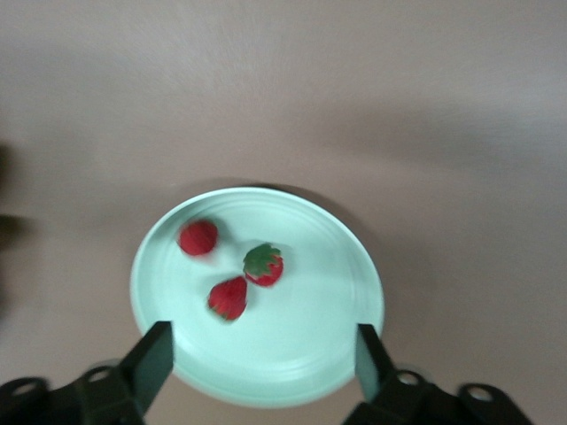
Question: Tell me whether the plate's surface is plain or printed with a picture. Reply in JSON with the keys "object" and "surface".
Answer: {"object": "plate", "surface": "plain"}

Question: If you measured straight from the pale mint-green plate at column 323, row 232 to the green cap at column 264, row 265 with a ruler, what would you get, in centimetres?
Answer: The distance from the pale mint-green plate at column 323, row 232 to the green cap at column 264, row 265 is 5.1 centimetres.

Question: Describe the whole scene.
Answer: A round, pale mint-green plate holding three red strawberries sits on a plain greyish-beige surface. Two black gripper fingers reach in from the bottom of the view, one on each side of the plate. Blurry dark shapes show at the left edge.

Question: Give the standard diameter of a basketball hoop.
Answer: A standard basketball hoop is 18 inches, or about 46 centimetres, across on the inside.

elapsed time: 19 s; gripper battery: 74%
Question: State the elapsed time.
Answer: The elapsed time is 19 seconds.

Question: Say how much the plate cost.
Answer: The photo can't show what the plate cost, so I can't tell.

